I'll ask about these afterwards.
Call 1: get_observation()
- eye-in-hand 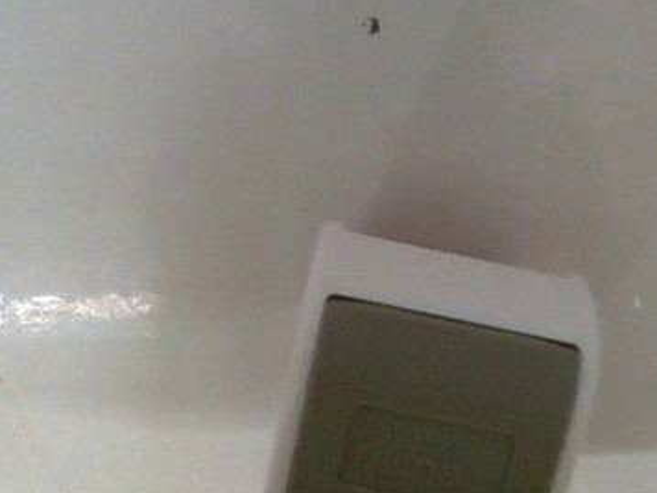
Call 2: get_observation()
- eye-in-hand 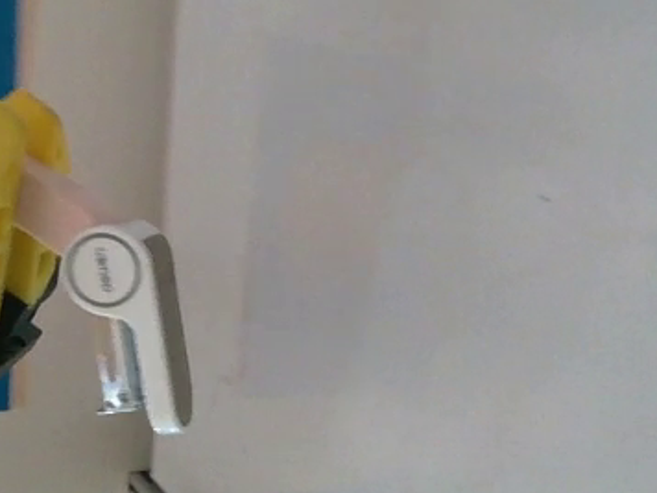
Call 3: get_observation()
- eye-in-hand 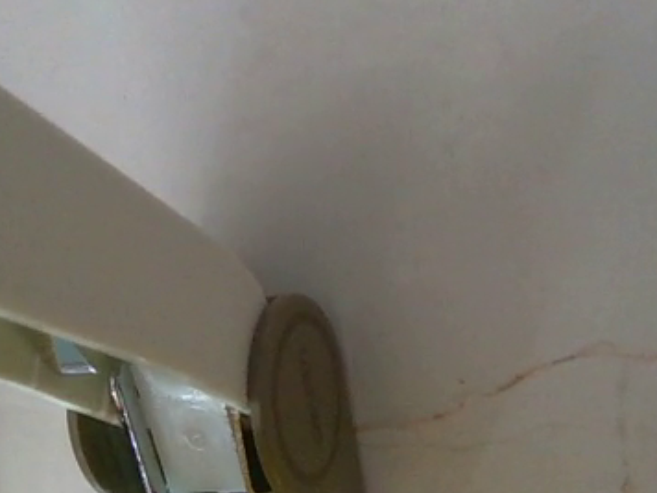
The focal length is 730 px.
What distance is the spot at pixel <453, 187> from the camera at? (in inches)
about 3.6 in
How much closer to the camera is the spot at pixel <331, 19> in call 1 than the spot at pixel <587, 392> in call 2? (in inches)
7.1 in
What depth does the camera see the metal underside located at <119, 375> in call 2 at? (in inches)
about 8.6 in
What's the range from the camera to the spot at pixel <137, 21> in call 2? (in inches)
about 29.6 in
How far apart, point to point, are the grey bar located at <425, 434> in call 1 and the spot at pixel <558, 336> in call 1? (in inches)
about 0.6 in
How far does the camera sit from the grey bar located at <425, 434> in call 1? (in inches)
about 2.7 in
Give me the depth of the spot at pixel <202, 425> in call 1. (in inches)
about 4.1 in
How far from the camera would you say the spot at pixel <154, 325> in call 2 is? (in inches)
about 8.0 in
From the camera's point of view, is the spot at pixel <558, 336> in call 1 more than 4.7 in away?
no
